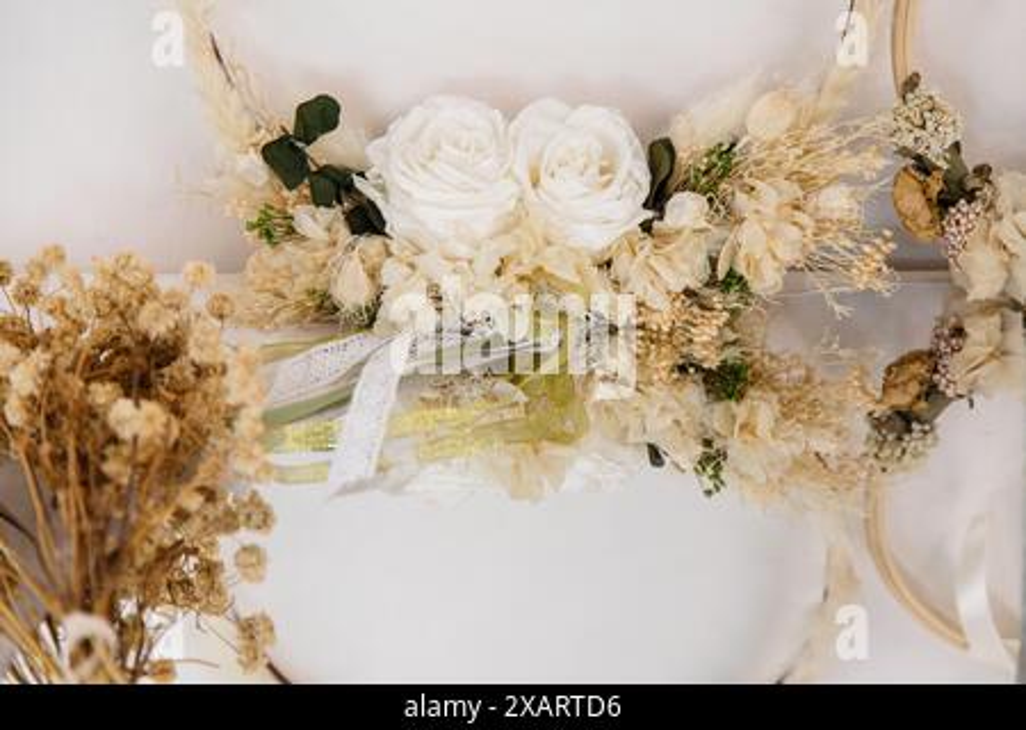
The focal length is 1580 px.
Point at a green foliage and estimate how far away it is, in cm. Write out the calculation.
Pixel: (318, 176)
Edges: (297, 110), (354, 233)
Span in the image = sqrt((354 - 297)**2 + (233 - 110)**2) = 136 px
Real span ~ 5.2 cm
Depth = focal length * real span / span in the image = 1580 * 5.2 / 136 = 60.4 cm
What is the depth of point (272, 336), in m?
0.601
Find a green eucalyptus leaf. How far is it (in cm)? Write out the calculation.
Pixel: (660, 172)
Edges: (657, 211), (664, 138)
Span in the image = sqrt((664 - 657)**2 + (211 - 138)**2) = 73 px
Real span ~ 2.8 cm
Depth = focal length * real span / span in the image = 1580 * 2.8 / 73 = 60.6 cm
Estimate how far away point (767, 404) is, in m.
0.598
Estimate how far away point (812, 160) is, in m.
0.595
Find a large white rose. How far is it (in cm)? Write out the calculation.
Pixel: (445, 176)
Edges: (438, 96), (450, 256)
Span in the image = sqrt((450 - 438)**2 + (256 - 96)**2) = 160 px
Real span ~ 5.9 cm
Depth = focal length * real span / span in the image = 1580 * 5.9 / 160 = 58.3 cm
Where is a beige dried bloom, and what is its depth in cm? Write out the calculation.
Pixel: (140, 423)
Edges: (108, 414), (174, 430)
Span in the image = sqrt((174 - 108)**2 + (430 - 414)**2) = 68 px
Real span ~ 2.1 cm
Depth = focal length * real span / span in the image = 1580 * 2.1 / 68 = 48.8 cm
